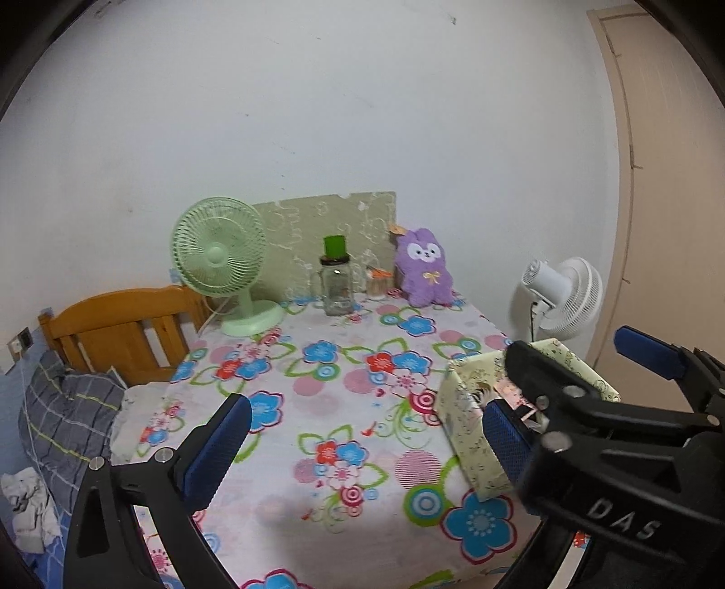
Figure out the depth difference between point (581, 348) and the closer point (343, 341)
53.4 cm
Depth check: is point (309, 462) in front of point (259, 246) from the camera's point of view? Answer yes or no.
Yes
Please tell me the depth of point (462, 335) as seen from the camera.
57.4 cm
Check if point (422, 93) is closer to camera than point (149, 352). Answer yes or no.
Yes
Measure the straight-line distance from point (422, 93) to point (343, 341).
71.8 cm
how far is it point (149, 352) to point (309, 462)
82.2 cm
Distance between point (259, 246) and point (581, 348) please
148.2 cm
